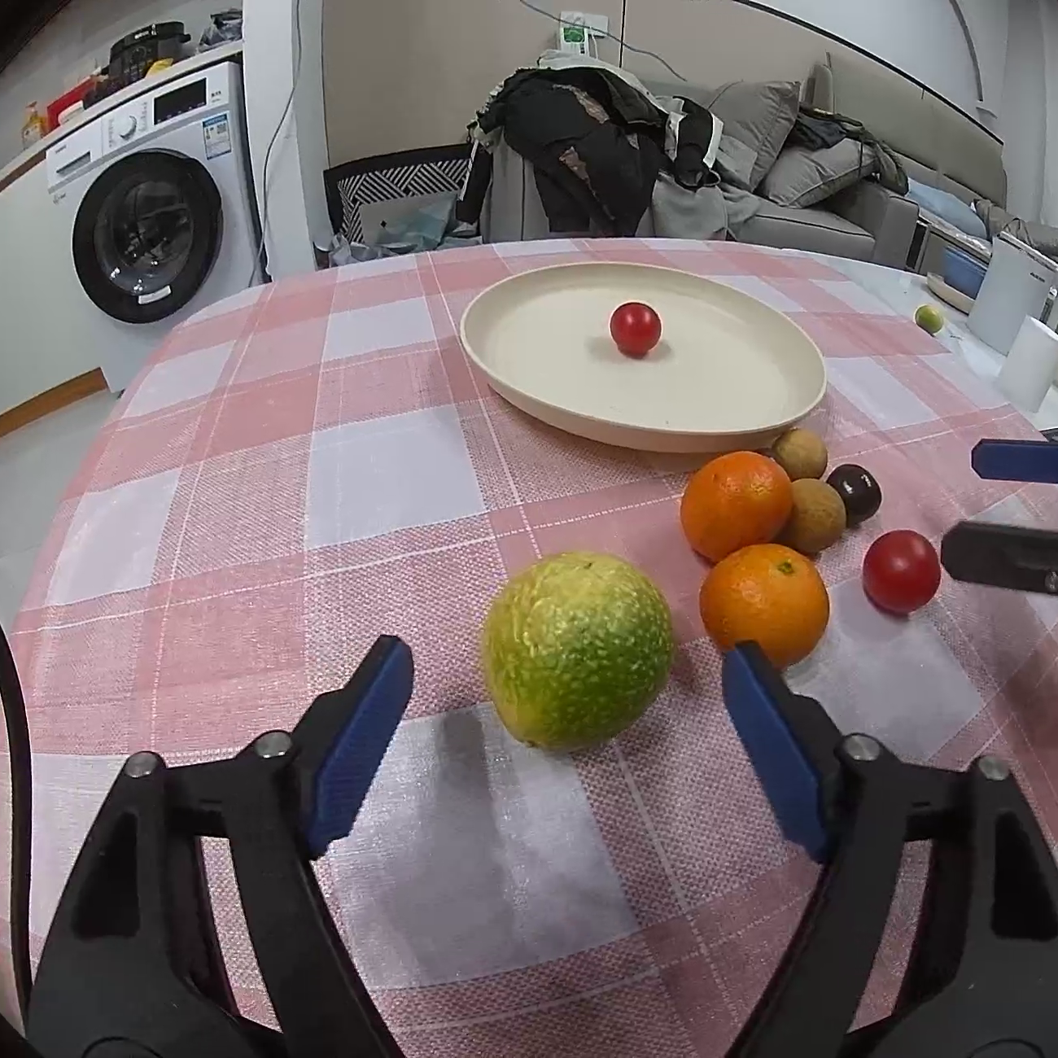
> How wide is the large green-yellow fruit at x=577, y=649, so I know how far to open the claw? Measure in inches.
Roughly 2.2in.
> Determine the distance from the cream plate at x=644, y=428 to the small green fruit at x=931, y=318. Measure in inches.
Roughly 33.8in.
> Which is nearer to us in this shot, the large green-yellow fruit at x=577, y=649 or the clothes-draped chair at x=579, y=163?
The large green-yellow fruit.
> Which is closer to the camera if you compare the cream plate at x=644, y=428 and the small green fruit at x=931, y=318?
The cream plate.
